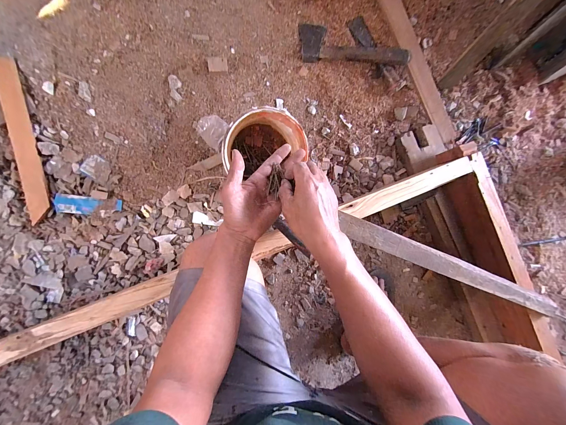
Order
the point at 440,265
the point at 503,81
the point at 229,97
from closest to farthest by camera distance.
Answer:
the point at 440,265, the point at 229,97, the point at 503,81

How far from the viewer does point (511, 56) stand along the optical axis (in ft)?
2.491

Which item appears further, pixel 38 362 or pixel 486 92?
pixel 486 92

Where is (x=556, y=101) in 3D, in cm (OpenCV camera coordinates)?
(93.9, -38.2, 82.3)

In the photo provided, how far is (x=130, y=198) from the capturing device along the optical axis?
65.9 cm

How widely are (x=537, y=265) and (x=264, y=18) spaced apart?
3.910 feet

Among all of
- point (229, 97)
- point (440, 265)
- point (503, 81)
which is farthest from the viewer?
point (503, 81)

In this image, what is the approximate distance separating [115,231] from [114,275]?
12.4 centimetres

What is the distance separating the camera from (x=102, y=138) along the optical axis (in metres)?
0.645

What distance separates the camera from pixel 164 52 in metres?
0.638

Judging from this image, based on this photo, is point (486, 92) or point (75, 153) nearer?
point (75, 153)

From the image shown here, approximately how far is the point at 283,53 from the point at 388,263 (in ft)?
2.314

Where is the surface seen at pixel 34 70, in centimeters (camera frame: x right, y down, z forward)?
(-63.0, -35.9, 60.8)

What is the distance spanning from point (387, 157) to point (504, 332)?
625mm

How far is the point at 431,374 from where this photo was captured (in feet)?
0.976

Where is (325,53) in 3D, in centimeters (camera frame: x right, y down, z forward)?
(12.6, -46.8, 70.5)

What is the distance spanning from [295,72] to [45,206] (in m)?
0.777

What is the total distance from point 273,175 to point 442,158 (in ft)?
1.936

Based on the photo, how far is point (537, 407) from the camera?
0.312 m

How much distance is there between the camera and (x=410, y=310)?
30.46 inches

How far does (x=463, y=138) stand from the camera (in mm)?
799

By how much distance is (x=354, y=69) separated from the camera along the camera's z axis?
0.731 m

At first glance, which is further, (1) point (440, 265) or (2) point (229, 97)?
(2) point (229, 97)
